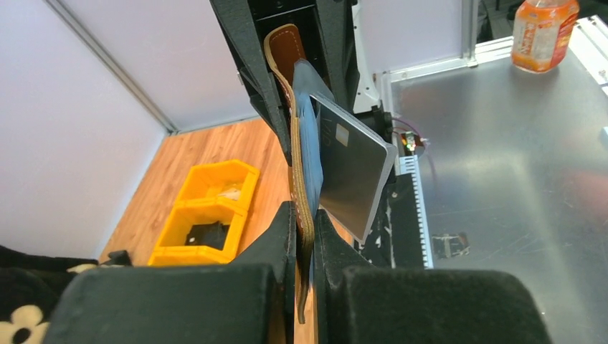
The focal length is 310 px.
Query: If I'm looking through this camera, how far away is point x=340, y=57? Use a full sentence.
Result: The estimated depth of point x=340, y=57 from the camera is 15.9 centimeters.
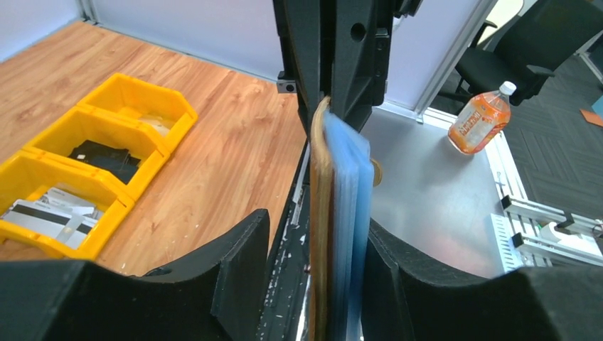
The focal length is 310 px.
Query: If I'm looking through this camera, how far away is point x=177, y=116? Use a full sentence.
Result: The estimated depth of point x=177, y=116 from the camera is 66.6 centimeters.
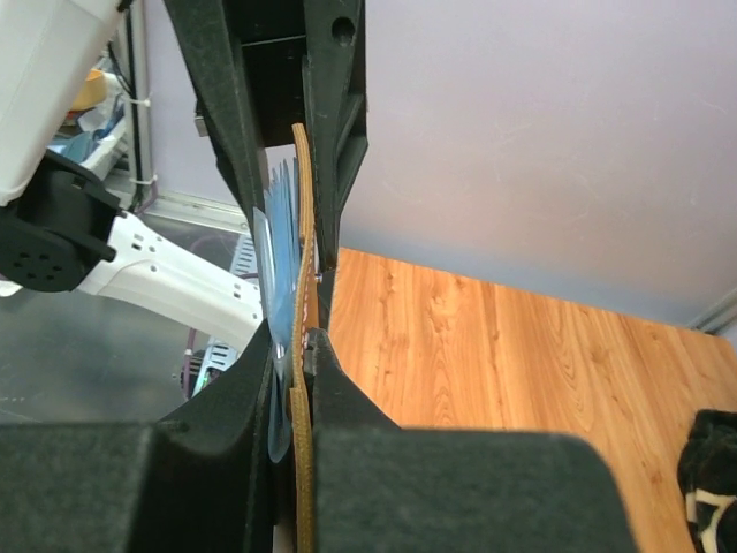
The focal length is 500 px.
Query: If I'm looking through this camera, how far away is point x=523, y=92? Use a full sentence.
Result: The estimated depth of point x=523, y=92 from the camera is 64.7 centimeters.
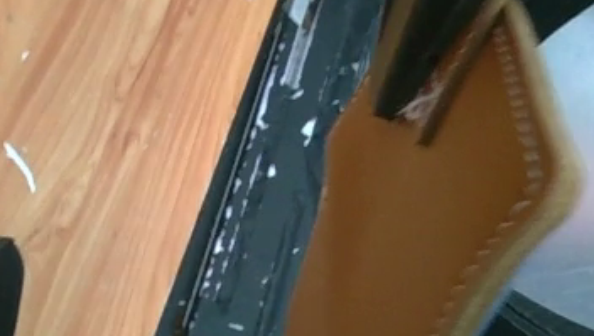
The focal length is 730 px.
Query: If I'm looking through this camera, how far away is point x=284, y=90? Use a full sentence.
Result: The estimated depth of point x=284, y=90 from the camera is 50.6 centimeters.
